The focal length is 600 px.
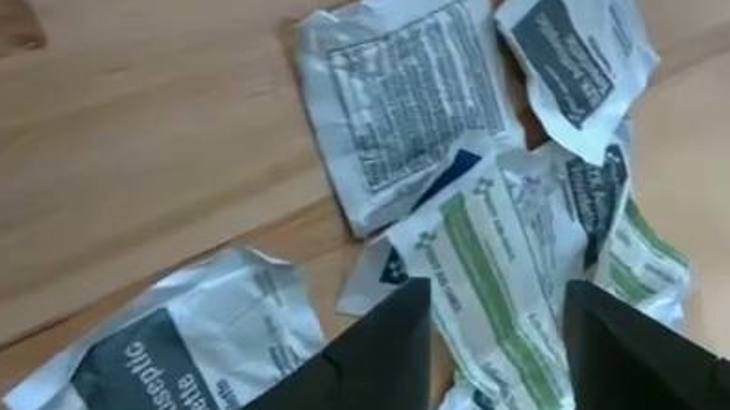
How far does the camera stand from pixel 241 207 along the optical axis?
0.410ft

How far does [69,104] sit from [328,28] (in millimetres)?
50

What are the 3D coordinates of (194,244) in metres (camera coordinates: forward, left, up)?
(0.122, 0.033, -0.008)

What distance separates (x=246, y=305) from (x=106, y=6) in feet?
0.197

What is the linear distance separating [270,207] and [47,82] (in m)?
0.045

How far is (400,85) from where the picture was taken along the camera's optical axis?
13.5 cm

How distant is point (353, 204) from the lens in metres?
0.135

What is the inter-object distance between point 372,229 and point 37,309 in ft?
0.214

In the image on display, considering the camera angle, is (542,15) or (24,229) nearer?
(24,229)

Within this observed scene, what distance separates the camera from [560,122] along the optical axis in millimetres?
160

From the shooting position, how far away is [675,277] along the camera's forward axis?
0.203m

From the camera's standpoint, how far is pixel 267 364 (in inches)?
5.09

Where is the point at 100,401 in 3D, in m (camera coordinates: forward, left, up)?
(0.115, 0.047, -0.036)

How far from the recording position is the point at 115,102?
11.1 cm

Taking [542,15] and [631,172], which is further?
[631,172]

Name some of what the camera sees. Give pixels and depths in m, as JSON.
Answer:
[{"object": "green-white strip", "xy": [498, 281], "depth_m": 0.156}]

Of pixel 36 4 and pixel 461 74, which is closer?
pixel 36 4

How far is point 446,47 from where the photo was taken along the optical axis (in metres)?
0.140
